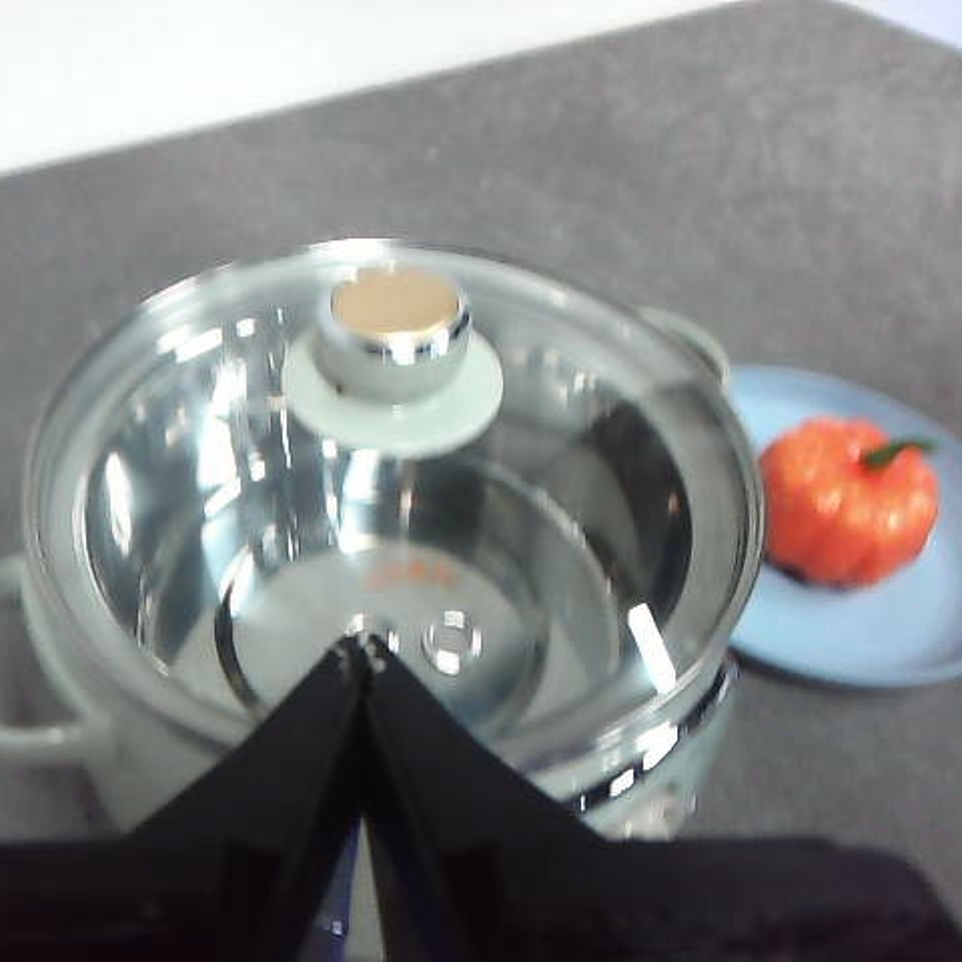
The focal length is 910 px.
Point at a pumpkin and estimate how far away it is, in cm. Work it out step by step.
Position in the image: (846, 496)
Edges: (850, 419), (850, 588)
Size in pixels = 588 - 419 = 169 px
True size: about 8.1 cm
Distance from the camera = focal length * true size / size in pixels = 910 * 8.1 / 169 = 43.6 cm
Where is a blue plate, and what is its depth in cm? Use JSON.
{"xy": [906, 634], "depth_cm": 41.3}
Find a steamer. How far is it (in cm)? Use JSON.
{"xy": [169, 760], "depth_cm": 25.0}
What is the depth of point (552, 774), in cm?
23.1
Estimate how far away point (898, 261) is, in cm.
63.3
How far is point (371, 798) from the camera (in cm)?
10.9
